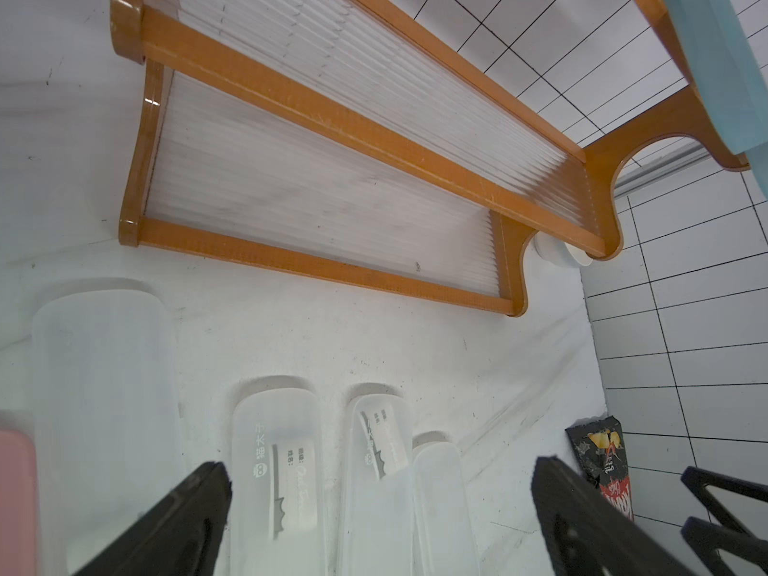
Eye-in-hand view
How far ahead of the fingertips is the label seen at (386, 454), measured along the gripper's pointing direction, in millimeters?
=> Estimated 165 mm.
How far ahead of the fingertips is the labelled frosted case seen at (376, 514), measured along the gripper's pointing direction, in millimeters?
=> Estimated 129 mm.
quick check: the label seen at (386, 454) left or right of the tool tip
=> The label seen at (386, 454)? right.
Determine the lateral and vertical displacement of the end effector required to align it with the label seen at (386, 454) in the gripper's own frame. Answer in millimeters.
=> Go 18 mm right and 208 mm down.
